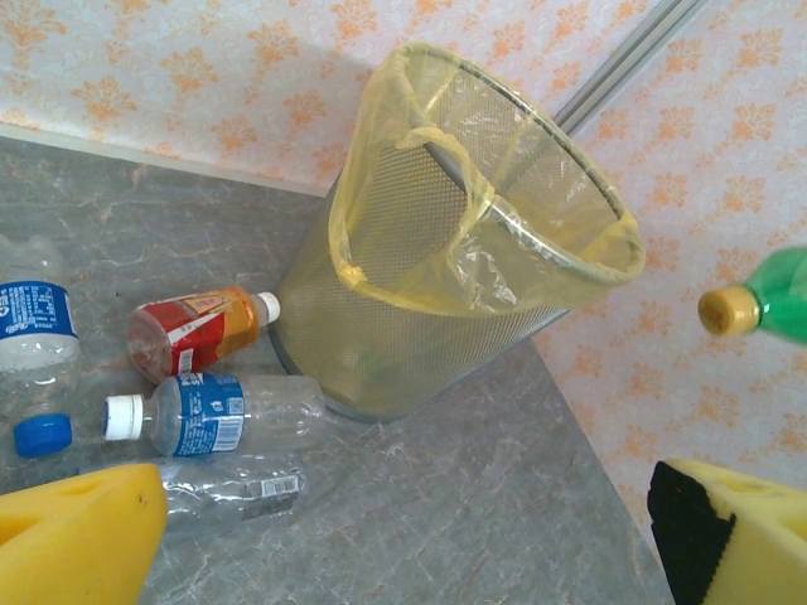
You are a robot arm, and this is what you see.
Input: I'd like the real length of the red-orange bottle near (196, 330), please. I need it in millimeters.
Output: roughly 134 millimetres
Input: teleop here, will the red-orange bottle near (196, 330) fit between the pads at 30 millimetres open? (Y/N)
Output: N
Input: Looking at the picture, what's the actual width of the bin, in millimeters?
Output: roughly 214 millimetres
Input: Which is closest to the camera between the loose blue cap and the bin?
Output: the loose blue cap
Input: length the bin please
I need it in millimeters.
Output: roughly 336 millimetres
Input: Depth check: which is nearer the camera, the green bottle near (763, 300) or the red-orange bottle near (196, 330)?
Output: the green bottle
